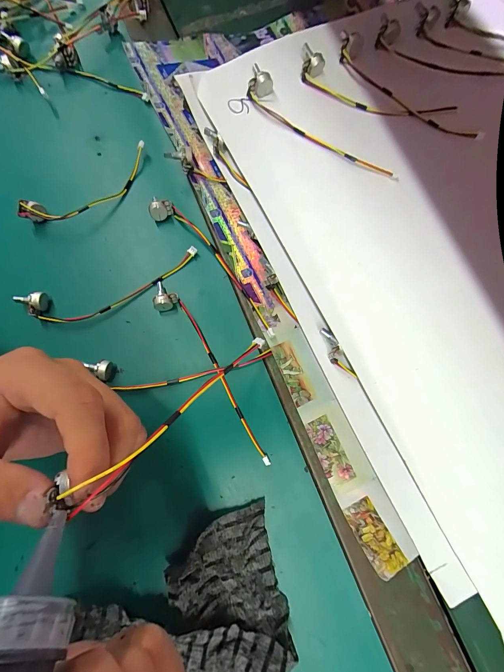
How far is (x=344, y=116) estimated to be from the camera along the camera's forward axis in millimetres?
290

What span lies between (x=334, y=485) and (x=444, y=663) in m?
0.14

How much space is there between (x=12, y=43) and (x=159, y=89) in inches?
6.75

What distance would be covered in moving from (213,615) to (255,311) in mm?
228

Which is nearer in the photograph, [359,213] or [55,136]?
[359,213]

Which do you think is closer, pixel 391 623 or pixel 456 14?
pixel 391 623

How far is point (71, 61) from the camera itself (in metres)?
0.34

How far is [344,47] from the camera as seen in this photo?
0.28 meters

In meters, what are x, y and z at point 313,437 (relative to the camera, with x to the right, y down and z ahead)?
(0.049, 0.081, 0.247)

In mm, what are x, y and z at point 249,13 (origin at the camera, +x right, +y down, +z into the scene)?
(-4, -392, 376)

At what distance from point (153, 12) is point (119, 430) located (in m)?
0.48

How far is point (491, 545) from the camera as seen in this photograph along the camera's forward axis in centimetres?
21.6

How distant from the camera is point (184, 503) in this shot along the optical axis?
0.24 meters

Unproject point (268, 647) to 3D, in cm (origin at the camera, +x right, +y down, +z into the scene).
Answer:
(1.1, 21.1, 20.9)

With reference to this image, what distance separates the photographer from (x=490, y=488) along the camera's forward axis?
23.2cm

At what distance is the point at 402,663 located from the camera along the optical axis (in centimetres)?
21.8

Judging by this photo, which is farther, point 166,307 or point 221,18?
point 221,18

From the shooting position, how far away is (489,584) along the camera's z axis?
0.21 m

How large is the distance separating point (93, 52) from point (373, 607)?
23.67 inches

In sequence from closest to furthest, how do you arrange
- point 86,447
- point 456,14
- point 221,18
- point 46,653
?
point 46,653 < point 86,447 < point 456,14 < point 221,18

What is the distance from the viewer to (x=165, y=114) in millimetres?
312

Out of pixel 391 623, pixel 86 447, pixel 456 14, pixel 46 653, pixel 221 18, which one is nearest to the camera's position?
pixel 46 653

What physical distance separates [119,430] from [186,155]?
24.9 centimetres
